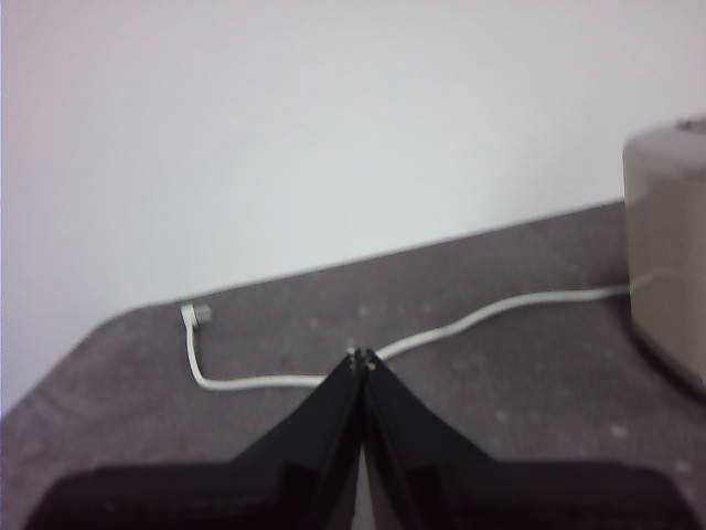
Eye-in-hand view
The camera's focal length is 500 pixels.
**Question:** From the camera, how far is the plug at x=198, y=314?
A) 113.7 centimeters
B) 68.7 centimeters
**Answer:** B)

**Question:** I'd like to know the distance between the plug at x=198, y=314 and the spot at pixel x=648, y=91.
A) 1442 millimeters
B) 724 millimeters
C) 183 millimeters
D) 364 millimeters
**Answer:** B)

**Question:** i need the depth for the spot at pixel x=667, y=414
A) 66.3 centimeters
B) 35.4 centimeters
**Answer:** B)

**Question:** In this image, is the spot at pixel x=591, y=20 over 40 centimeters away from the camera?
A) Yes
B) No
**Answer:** A)

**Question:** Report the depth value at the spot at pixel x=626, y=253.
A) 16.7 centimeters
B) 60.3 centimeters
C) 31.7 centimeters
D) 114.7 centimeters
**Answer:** B)

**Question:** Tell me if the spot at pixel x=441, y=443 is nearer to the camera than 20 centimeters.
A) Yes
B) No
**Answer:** A)

